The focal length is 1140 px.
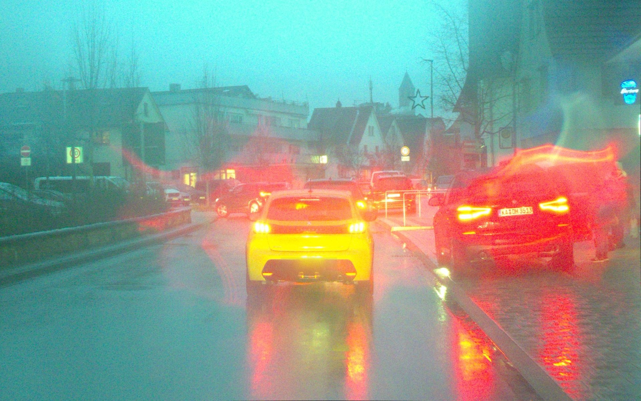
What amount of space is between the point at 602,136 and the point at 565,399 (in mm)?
27818

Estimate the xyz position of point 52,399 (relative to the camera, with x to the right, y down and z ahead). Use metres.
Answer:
(-1.84, 1.40, 7.93)

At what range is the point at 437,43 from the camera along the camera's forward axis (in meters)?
22.2

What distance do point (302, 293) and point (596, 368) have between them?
19.4 ft

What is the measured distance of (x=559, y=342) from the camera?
423 inches

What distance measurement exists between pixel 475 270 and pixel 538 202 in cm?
139

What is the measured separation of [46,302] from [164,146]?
3286 cm

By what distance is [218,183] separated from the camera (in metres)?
63.8

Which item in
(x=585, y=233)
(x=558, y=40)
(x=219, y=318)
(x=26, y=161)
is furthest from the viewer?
(x=26, y=161)

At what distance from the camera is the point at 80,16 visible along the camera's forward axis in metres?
30.5

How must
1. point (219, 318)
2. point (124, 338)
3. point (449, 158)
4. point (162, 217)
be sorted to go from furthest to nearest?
point (449, 158) > point (162, 217) > point (219, 318) > point (124, 338)

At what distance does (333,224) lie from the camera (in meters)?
14.6

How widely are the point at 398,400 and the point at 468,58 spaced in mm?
15538

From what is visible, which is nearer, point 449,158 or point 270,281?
point 270,281

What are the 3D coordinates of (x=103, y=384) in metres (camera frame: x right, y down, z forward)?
(-1.60, 1.39, 8.54)

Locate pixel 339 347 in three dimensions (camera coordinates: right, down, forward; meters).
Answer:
(0.27, 1.90, 14.55)

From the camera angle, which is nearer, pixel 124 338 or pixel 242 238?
pixel 124 338

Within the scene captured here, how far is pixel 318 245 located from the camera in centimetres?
1459

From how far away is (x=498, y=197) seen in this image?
17.0 m

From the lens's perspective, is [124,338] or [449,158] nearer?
[124,338]

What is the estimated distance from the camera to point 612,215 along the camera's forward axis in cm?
1810

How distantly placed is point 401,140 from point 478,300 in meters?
63.0

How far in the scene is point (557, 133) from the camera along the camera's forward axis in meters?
37.3
